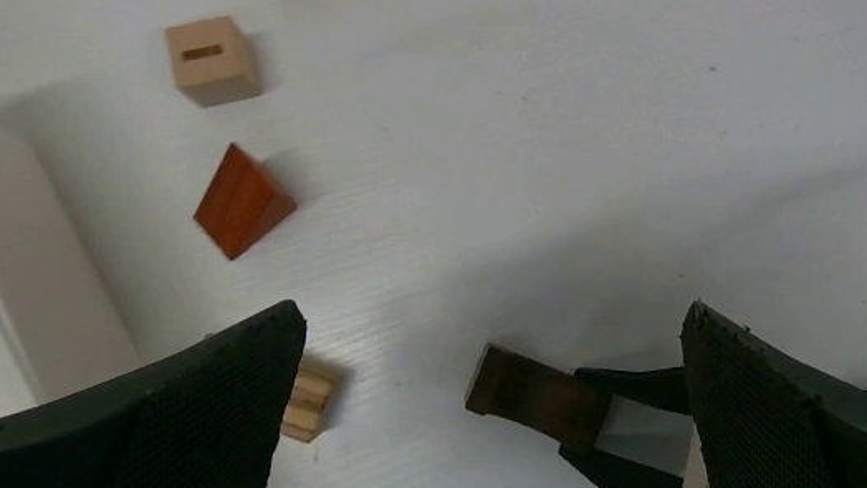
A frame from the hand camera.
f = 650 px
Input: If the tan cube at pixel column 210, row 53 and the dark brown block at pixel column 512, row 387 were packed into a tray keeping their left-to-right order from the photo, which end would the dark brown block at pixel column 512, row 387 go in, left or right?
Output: right
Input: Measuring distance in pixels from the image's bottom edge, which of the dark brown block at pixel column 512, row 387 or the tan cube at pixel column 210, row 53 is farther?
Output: the tan cube
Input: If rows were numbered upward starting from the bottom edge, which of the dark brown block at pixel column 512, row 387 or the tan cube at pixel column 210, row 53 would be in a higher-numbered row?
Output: the tan cube
